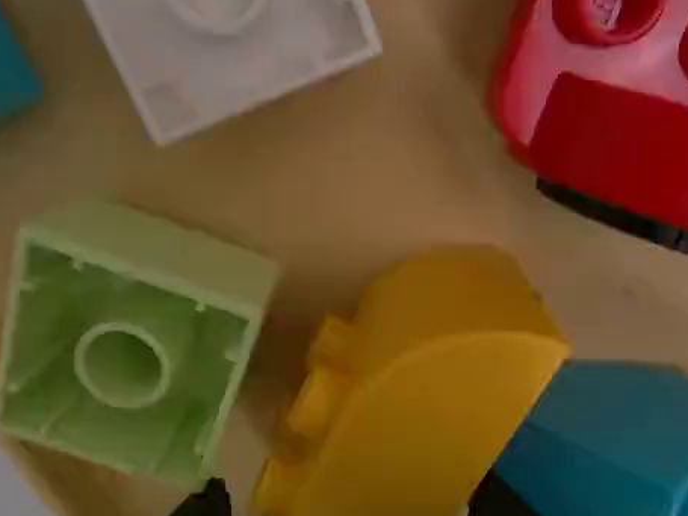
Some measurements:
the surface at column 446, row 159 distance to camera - 9.3 centimetres.
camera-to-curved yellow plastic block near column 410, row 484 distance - 7.5 centimetres.
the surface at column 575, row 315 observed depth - 9.9 centimetres.
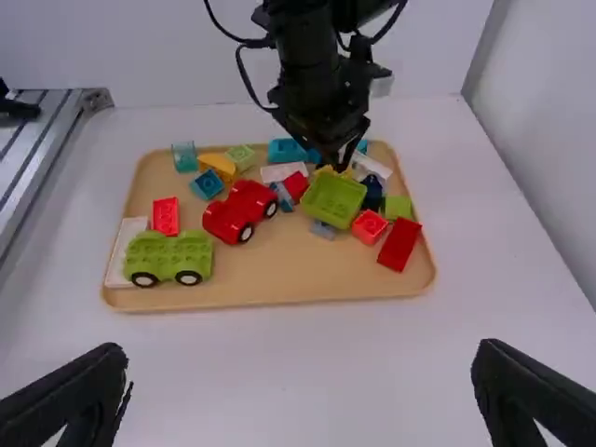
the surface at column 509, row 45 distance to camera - 56.3 centimetres.
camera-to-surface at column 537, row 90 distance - 50.9 centimetres.
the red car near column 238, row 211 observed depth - 44.9 centimetres.
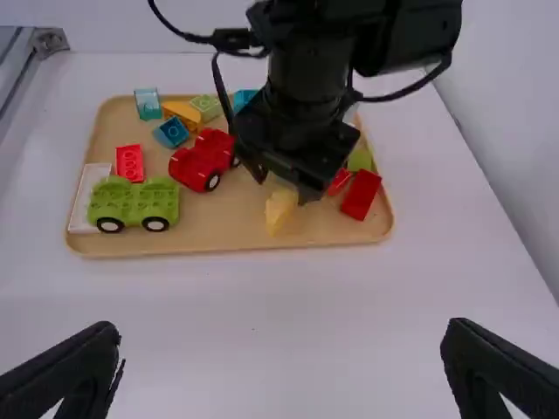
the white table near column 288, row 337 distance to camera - 34.1 centimetres.
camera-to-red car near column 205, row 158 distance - 42.6 centimetres.
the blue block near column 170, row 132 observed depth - 46.0 centimetres.
